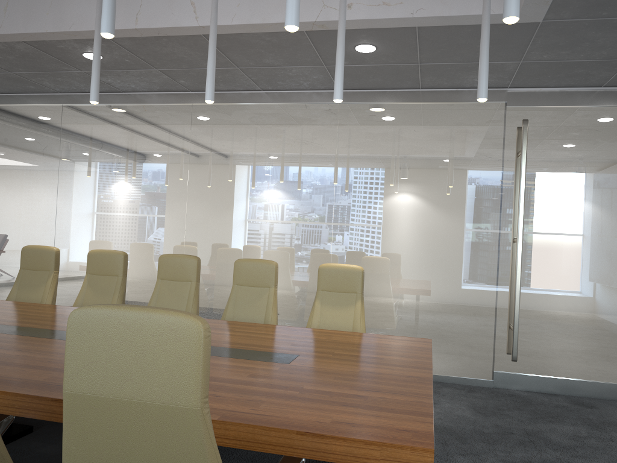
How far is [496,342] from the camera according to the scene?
6277mm

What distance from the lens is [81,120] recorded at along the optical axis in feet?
24.7

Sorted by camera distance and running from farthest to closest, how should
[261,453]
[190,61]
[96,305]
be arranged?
[190,61] > [261,453] > [96,305]

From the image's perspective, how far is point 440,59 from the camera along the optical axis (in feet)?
17.8

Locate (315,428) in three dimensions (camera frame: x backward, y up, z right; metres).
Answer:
(-2.07, -0.76, 0.03)

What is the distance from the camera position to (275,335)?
397 cm

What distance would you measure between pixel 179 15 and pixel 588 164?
470 cm

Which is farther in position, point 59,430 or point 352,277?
point 352,277

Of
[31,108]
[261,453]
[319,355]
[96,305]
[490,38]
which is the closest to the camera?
[96,305]

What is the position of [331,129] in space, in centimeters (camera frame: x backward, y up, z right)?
(-674, 128, 29)

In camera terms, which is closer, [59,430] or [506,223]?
[59,430]

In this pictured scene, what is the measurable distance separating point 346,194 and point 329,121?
3.12 feet

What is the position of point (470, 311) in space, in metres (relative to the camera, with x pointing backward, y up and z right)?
(-6.32, -0.95, 1.91)

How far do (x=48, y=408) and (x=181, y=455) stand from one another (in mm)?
1079

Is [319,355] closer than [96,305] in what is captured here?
No

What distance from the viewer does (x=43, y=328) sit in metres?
3.78

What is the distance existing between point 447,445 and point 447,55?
11.8 ft

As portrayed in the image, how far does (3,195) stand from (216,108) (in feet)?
11.4

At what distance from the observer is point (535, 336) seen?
20.3ft

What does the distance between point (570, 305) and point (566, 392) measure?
3.25ft

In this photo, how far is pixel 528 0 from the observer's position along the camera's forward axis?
4.00 meters

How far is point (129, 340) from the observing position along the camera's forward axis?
151cm

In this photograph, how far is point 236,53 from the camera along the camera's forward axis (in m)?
5.54
